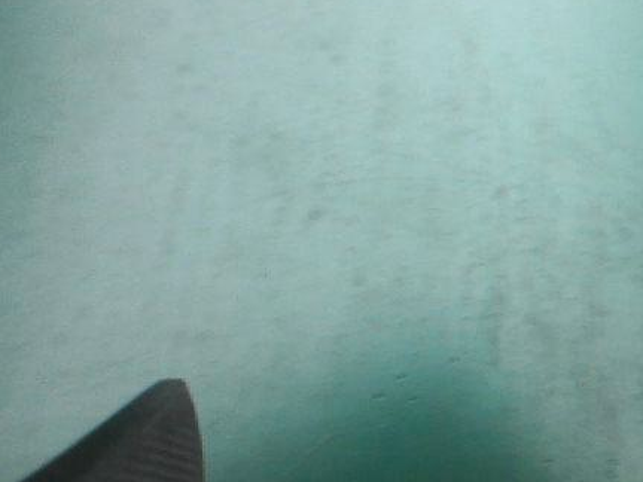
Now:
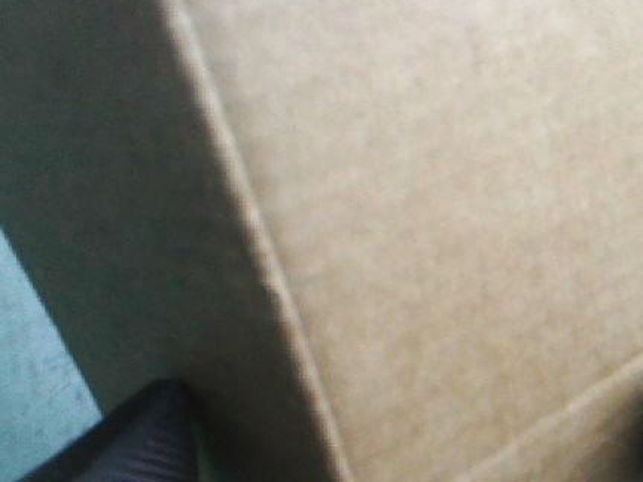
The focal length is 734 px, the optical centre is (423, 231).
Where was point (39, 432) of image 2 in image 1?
[467, 240]
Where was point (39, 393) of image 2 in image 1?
[470, 206]
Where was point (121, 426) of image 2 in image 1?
on the gripper
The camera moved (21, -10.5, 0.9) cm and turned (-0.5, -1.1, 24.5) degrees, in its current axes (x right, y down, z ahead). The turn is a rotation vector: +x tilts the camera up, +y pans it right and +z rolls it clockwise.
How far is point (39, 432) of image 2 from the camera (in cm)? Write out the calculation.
Match in image 1: (467, 240)
Lens distortion: small
With the camera's turn undone = (467, 240) rotated by (0.5, 1.1, -24.5) degrees = (479, 212)
Disparity in x = 479 − 39 = 440 px
Pixels from centre = 479 − 423 = 56 px
Depth = (focal length × move right − pixels from centre × move ahead) ÷ disparity = (734 × 21 − 56 × 0.9) ÷ 440 = (15414 − 50.4) ÷ 440 = 15363.6 ÷ 440 = 34.9 cm
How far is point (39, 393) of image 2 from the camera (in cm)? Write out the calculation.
Match in image 1: (470, 206)
Lens distortion: small
With the camera's turn undone = (470, 206) rotated by (0.5, 1.1, -24.5) degrees = (468, 180)
Disparity in x = 468 − 39 = 429 px
Pixels from centre = 468 − 423 = 45 px
Depth = (focal length × move right − pixels from centre × move ahead) ÷ disparity = (734 × 21 − 45 × 0.9) ÷ 429 = (15414 − 40.5) ÷ 429 = 15373.5 ÷ 429 = 35.8 cm
